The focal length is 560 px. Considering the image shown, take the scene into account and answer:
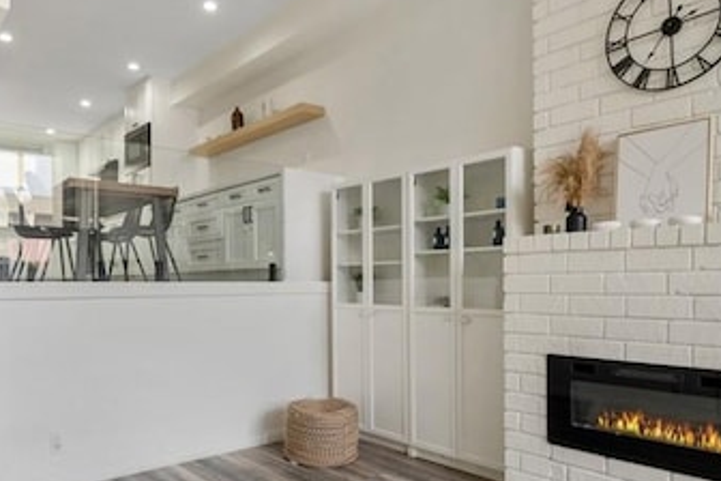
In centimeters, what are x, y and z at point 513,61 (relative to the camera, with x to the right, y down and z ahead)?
(102, -120, 408)

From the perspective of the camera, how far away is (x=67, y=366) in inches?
129

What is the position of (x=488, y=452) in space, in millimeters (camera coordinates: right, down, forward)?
(798, 1364, 3573)

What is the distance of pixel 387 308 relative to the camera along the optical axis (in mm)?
4268

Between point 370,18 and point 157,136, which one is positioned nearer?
point 370,18

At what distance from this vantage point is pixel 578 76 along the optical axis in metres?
3.38

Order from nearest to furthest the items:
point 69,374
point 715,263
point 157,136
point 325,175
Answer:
point 715,263 → point 69,374 → point 325,175 → point 157,136

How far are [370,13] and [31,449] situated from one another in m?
4.24

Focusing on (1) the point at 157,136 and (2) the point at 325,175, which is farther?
(1) the point at 157,136

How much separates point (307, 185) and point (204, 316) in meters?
1.57

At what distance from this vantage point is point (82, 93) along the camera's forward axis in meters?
7.49

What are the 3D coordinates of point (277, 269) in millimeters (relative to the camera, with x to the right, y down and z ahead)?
(-714, 259, 4638)

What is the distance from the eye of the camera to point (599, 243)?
2940 millimetres

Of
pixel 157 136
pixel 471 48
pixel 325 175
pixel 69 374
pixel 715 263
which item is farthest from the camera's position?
pixel 157 136

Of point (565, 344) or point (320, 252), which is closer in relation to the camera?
point (565, 344)

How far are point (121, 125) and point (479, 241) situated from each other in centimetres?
617

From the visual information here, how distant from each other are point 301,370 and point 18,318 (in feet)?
7.20

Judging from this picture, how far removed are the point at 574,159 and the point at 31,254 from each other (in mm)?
3373

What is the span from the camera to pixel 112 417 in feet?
11.3

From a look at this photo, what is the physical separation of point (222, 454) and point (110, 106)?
6.06 meters

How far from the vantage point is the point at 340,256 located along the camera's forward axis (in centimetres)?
474

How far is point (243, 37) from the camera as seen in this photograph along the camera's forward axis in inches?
236

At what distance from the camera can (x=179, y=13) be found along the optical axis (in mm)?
5476
